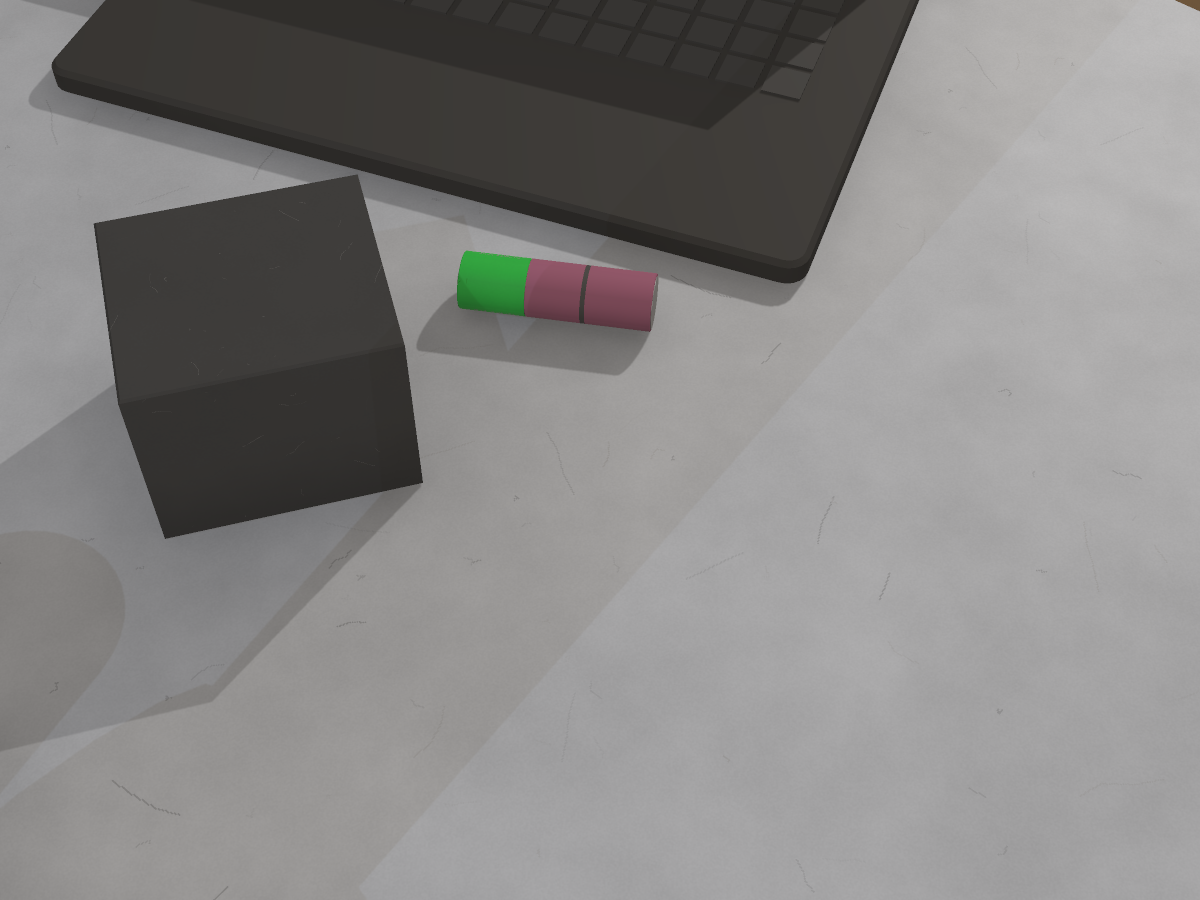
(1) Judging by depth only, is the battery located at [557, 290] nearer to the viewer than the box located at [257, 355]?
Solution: nope
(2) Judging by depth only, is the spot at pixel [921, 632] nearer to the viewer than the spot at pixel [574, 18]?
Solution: yep
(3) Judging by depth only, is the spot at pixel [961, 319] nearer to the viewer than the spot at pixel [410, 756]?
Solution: nope
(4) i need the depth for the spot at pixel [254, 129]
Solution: approximately 66.6 centimetres
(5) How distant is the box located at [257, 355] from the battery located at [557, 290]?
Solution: approximately 12.8 centimetres
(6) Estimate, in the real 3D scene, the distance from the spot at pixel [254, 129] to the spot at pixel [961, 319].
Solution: approximately 28.1 centimetres
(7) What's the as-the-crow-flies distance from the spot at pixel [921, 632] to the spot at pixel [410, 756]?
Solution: approximately 16.4 centimetres
